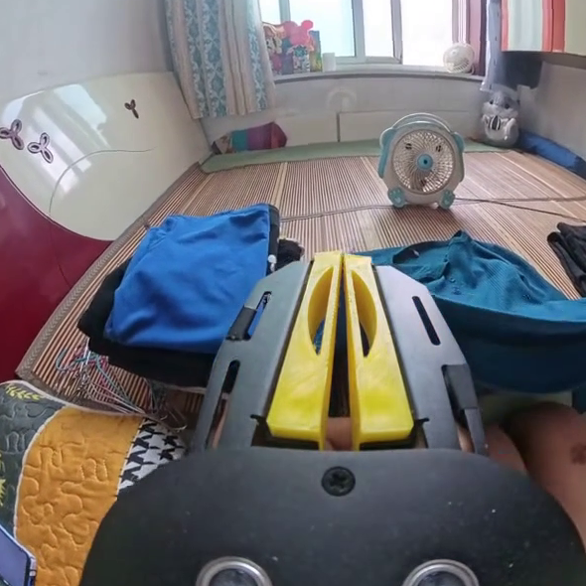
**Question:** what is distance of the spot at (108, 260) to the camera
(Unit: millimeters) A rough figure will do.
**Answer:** 831

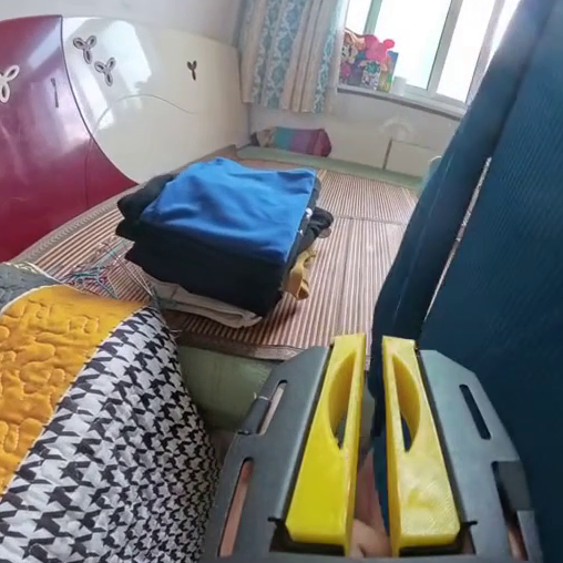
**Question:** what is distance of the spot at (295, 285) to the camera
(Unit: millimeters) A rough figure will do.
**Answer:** 572

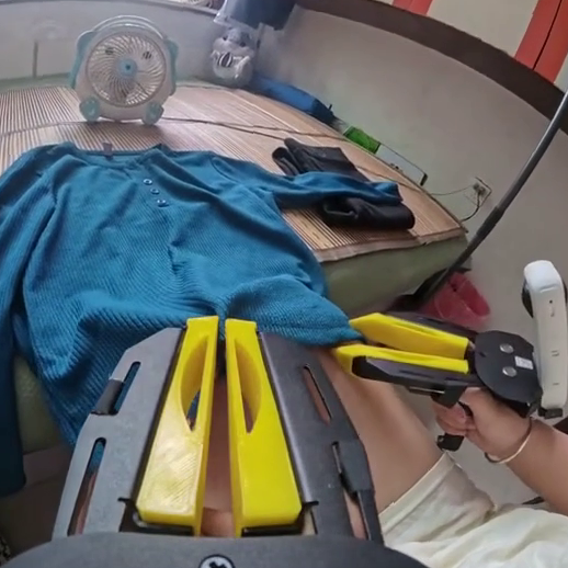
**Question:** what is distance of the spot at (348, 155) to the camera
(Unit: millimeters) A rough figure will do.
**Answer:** 1266

